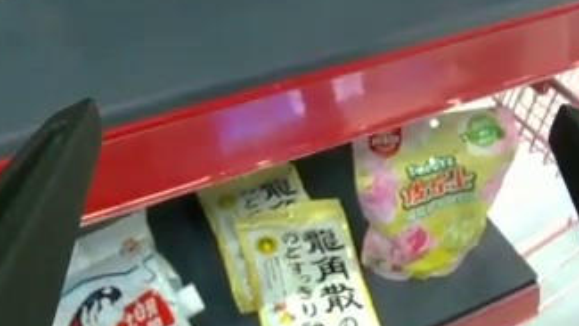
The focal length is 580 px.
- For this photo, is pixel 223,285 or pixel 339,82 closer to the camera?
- Closer: pixel 339,82
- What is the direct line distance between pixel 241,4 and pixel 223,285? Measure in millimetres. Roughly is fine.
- ~420 millimetres
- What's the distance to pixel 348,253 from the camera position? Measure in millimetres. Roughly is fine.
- Around 683 millimetres.
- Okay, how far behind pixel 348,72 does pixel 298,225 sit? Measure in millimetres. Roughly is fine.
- 411 millimetres.
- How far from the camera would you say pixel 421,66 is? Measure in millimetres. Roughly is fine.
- Approximately 309 millimetres.
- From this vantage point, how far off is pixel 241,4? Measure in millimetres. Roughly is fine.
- Roughly 322 millimetres from the viewpoint.
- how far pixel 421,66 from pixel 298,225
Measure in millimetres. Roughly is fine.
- About 418 millimetres.
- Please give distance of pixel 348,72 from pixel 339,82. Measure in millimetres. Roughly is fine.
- The distance is about 7 millimetres.
